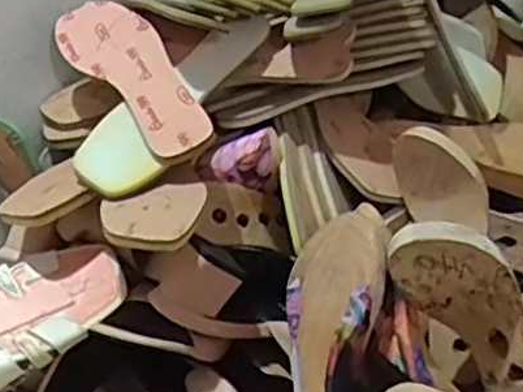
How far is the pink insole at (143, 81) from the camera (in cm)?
73.0
